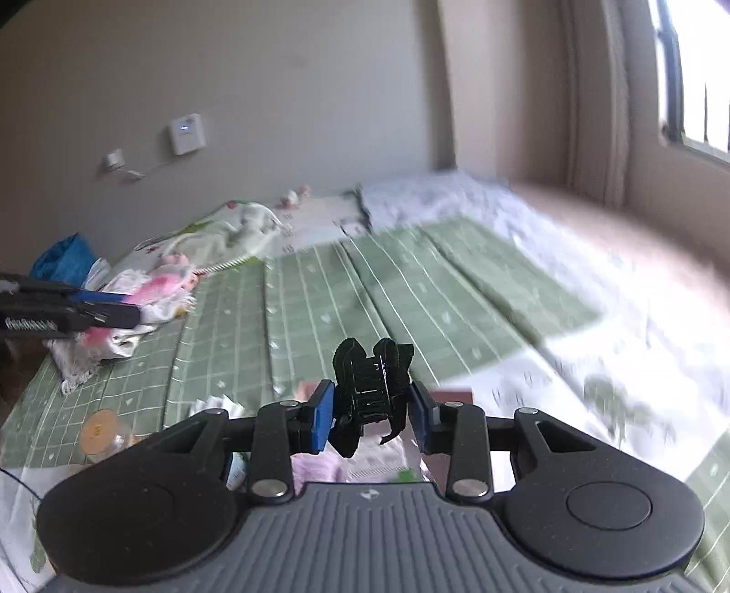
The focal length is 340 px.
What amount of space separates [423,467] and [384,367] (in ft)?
0.760

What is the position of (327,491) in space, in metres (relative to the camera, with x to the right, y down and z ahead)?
(-0.008, 0.034, 0.056)

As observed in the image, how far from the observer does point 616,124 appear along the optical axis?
1047 millimetres

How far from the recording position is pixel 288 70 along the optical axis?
113.5cm

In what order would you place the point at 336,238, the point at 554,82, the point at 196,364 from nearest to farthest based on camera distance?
the point at 196,364 → the point at 336,238 → the point at 554,82

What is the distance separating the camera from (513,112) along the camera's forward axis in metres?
1.330

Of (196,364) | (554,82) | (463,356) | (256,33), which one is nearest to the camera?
(463,356)

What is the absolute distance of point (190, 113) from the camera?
1127mm

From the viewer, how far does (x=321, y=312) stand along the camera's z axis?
618 millimetres

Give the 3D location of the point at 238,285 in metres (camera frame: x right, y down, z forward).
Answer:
(-0.302, -0.054, 0.743)

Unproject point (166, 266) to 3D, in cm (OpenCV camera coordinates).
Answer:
(-54.5, -11.5, 79.1)

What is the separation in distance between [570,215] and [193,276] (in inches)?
52.28

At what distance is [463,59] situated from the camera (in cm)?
115.0

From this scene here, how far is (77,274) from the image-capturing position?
1.074 metres

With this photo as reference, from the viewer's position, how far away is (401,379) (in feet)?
0.443

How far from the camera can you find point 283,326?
59.3 cm

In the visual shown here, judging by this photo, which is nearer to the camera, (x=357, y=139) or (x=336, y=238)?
(x=336, y=238)

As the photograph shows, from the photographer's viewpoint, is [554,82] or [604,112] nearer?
[604,112]

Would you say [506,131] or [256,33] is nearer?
[256,33]

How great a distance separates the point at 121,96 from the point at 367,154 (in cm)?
119.7

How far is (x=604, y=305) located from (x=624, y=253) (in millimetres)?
571

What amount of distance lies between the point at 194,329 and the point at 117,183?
117.2cm

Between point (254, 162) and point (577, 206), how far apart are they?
1.421 metres
